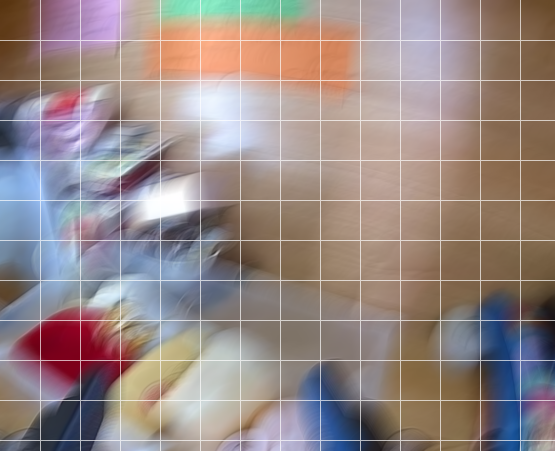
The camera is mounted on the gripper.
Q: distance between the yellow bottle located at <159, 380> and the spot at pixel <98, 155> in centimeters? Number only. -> 22.3
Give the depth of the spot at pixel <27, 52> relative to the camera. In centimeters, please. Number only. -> 36.4
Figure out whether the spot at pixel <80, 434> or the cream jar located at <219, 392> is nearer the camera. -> spot at pixel <80, 434>
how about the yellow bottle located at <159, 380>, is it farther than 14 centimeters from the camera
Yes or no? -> Yes.
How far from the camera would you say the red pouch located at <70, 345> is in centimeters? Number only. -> 21.1
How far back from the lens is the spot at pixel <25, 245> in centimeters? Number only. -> 32.5
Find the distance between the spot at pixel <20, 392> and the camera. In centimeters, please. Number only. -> 20.2
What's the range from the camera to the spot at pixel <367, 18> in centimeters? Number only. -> 27.8
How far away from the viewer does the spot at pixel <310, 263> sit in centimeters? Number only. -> 38.8
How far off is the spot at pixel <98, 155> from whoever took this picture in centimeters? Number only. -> 32.0
